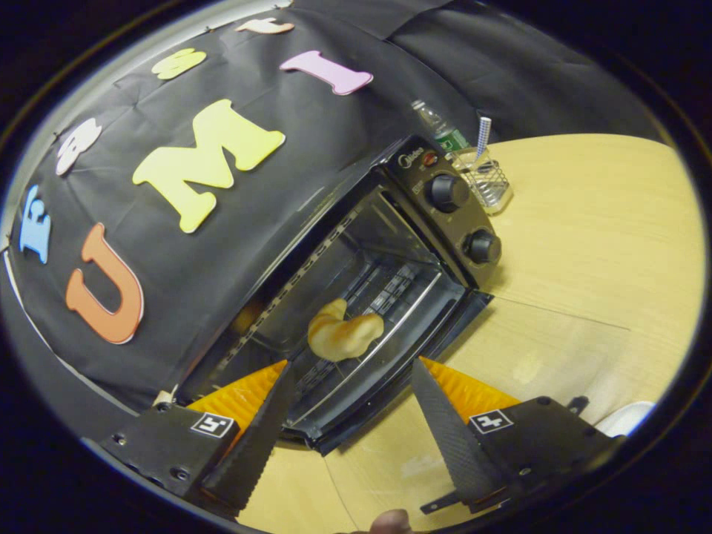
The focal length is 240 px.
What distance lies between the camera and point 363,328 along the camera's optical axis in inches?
9.01

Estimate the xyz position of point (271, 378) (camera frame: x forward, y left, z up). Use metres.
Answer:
(0.116, 0.047, -0.072)

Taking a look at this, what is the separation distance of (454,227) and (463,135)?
0.731 meters

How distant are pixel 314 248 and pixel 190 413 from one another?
0.443 feet

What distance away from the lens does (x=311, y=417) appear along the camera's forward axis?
0.203 m

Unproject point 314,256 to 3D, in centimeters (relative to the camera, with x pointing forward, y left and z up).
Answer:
(16.3, 2.8, 0.8)

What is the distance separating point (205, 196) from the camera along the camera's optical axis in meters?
0.468

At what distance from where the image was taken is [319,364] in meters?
0.256

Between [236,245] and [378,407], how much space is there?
19.20 inches

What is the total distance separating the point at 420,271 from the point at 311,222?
6.18 inches

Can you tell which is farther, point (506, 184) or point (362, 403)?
point (506, 184)

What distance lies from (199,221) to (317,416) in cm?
52.7

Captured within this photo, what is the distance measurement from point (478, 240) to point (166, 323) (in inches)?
28.45

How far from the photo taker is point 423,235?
200 millimetres

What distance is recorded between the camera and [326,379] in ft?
0.768

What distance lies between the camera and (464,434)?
6.0 centimetres

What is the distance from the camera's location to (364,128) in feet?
1.823

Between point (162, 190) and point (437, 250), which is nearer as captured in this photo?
point (437, 250)

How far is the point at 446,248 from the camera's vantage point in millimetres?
206

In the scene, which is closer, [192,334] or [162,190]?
[162,190]

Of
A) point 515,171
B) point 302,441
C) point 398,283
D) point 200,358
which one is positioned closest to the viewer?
point 200,358

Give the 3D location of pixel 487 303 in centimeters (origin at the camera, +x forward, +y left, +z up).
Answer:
(20.6, -12.9, -4.0)

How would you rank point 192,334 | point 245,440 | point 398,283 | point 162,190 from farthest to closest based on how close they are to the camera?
point 192,334
point 162,190
point 398,283
point 245,440
